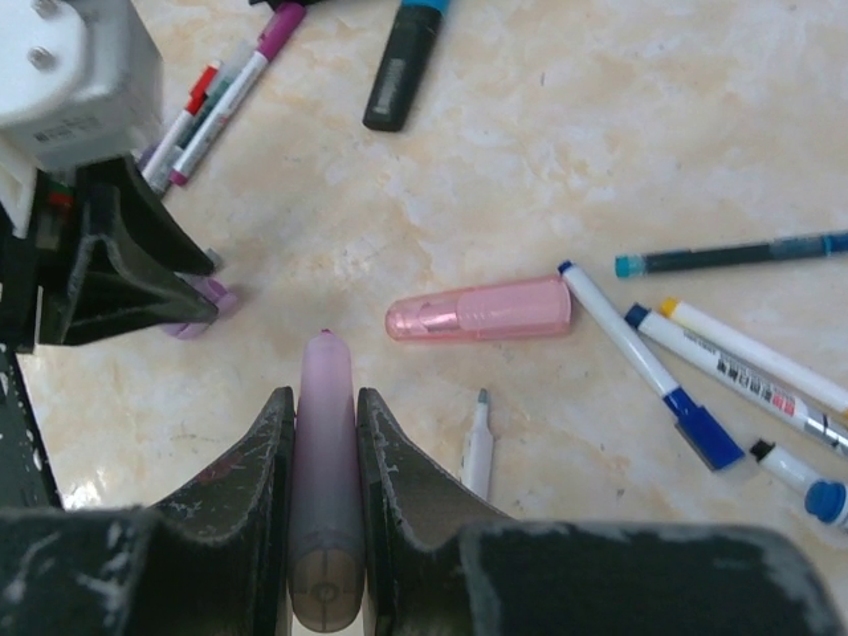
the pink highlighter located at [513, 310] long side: 8 centimeters
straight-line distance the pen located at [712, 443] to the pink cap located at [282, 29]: 33 centimeters
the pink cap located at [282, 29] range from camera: 37 centimeters
